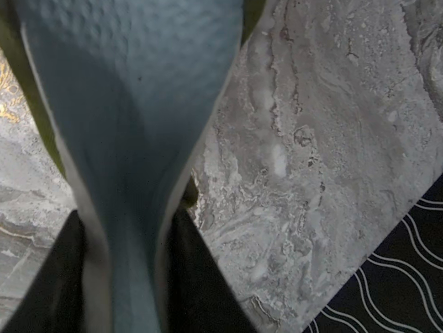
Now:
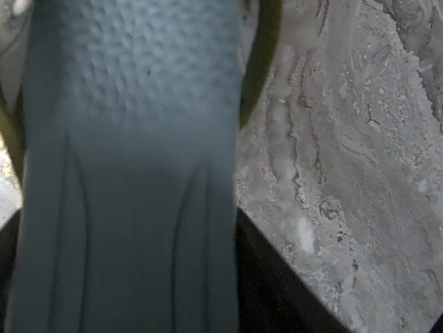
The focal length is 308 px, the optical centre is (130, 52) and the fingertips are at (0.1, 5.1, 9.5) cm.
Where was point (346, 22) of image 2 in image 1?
out of view
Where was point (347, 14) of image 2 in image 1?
out of view
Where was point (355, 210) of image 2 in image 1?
[327, 138]
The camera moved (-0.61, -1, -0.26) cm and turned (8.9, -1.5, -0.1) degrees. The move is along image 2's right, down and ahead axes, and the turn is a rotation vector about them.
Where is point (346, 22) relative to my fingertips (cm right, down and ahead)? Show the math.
Match in image 1: out of view, so can't triangulate
Depth ≈ 20.7 cm
Right of the camera = (x - centre x) × depth / focal length = (346 - 130) × 20.7 / 308 = 14.5 cm
Down from the camera = (y - centre y) × depth / focal length = (22 - 52) × 20.7 / 308 = -2.0 cm
From the fingertips = (right, down, depth) - fingertips = (14.5, -2.0, 20.7) - (0.1, 5.1, 9.5) = (14.4, -7.1, 11.2) cm
Is that point where the fingertips would close? no
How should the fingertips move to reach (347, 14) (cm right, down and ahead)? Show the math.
Match in image 1: out of view, so can't triangulate
Depth ≈ 20.6 cm
Right of the camera ≈ 14.6 cm
Down from the camera ≈ -2.4 cm
From the fingertips = (right, down, depth) - fingertips = (14.6, -2.4, 20.6) - (0.1, 5.1, 9.5) = (14.5, -7.5, 11.1) cm
Is that point where the fingertips would close? no
